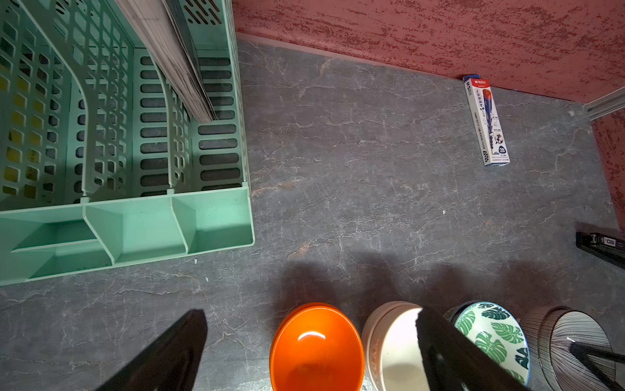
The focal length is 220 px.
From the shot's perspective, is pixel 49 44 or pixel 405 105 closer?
pixel 49 44

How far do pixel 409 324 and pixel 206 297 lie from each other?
274mm

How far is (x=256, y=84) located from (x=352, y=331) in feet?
1.278

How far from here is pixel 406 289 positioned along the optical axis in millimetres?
365

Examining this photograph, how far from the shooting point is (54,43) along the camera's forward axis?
20.6cm

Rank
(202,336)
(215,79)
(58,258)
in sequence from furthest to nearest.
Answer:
(215,79) → (58,258) → (202,336)

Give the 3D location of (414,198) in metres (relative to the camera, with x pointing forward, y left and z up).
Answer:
(0.404, -0.192, -0.008)

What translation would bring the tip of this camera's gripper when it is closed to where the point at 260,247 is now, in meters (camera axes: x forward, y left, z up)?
(0.239, 0.075, -0.026)

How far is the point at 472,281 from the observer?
392 millimetres

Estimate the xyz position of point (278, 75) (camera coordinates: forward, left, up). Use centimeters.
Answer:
(40.2, 5.9, 20.3)

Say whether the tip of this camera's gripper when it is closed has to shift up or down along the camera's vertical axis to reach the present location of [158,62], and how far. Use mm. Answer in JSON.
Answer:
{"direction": "up", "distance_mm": 179}

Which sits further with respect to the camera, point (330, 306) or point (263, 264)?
point (263, 264)

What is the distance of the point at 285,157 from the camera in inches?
14.62

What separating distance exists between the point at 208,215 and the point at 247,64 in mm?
259

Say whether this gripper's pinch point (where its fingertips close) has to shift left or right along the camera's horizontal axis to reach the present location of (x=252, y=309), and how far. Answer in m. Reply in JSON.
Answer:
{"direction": "left", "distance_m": 0.083}

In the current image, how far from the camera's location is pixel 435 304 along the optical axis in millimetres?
369

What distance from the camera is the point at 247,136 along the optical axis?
0.366 m

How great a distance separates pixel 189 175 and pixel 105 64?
163 millimetres

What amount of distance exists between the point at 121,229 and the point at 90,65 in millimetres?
194

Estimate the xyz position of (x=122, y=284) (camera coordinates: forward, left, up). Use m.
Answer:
(0.290, 0.248, -0.113)

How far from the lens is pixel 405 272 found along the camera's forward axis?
37.1cm

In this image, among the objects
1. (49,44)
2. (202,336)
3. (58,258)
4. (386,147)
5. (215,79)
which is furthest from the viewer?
(386,147)

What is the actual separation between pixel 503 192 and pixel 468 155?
10.0 centimetres

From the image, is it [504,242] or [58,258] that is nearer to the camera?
[58,258]

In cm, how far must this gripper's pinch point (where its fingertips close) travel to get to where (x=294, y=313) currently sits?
19.2

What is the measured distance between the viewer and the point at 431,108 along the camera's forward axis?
17.94 inches

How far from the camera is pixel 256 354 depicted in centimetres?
30.4
